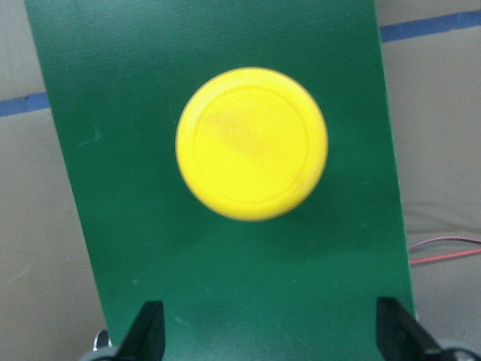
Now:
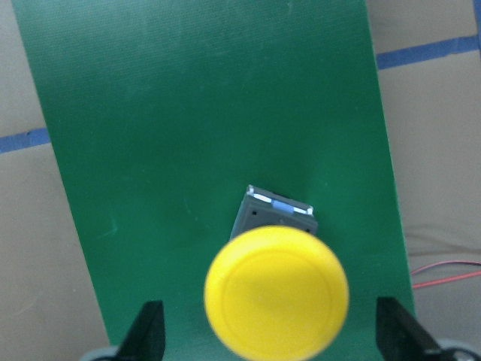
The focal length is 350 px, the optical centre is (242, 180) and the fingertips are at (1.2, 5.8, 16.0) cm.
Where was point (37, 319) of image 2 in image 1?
[30, 288]
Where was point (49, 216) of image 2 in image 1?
[45, 182]
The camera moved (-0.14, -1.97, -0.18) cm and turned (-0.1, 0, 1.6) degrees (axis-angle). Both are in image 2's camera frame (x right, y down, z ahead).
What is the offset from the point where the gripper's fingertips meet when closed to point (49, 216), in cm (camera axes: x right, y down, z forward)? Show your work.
Match in image 1: (45, 182)
Lens distortion: small
Corrected for the turn = (45, 182) rotated by (0.1, 0, -1.6) degrees = (45, 187)
Parallax in y = 187 - 216 = -29 px
Pixels from centre = 187 - 180 = 7 px
Depth = (focal length * move down - pixels from centre * move ahead) / parallax = (350 * (-1.97) - 7 * (-0.18)) / (-29) = (-689.5 - (-1.26)) / (-29) = -688.24 / (-29) = 23.7 cm
Right of the camera = (x - centre x) * depth / focal length = (49 - 242) * 23.7 / 350 = -13.1 cm
Down from the camera = (y - centre y) * depth / focal length = (216 - 180) * 23.7 / 350 = 2.4 cm
From the fingertips = (right, down, depth) - fingertips = (-13.1, 2.4, 23.7) - (1.2, 5.8, 16.0) = (-14.3, -3.4, 7.7) cm
Between the fingers? no
